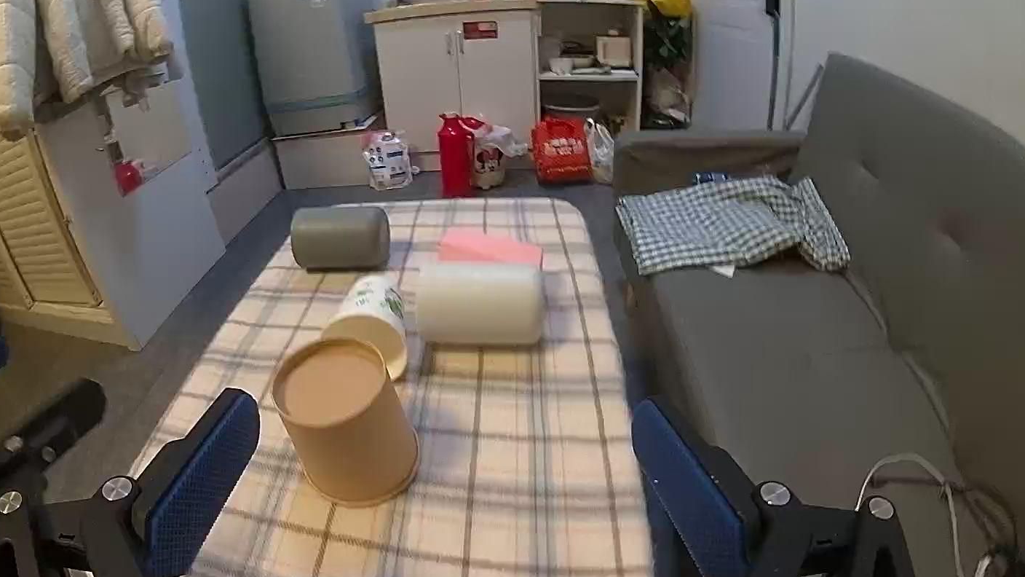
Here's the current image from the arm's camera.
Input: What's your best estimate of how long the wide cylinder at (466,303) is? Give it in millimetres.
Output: around 102 mm
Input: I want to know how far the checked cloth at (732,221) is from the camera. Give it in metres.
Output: around 0.817 m
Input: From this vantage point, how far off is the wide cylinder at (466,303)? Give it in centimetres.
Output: around 35.7 cm
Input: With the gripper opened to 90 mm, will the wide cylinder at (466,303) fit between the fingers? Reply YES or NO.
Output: YES
